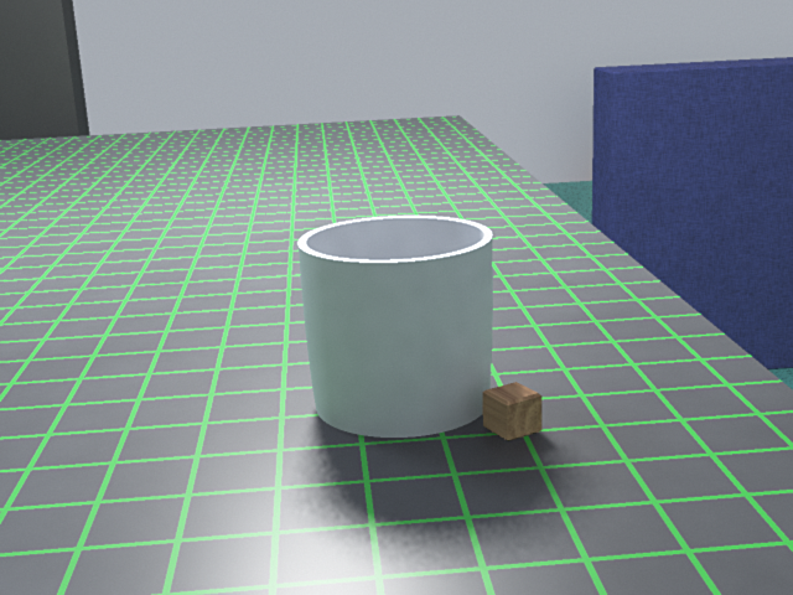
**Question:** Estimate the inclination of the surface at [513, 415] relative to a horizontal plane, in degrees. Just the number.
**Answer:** 90

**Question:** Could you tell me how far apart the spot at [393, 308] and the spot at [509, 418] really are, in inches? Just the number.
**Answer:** 3

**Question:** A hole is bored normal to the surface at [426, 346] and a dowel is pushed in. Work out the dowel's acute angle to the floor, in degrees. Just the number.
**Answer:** 2

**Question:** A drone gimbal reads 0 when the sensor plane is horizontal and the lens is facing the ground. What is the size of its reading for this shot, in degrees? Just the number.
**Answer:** 73

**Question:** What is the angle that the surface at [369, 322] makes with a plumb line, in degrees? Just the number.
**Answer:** 1

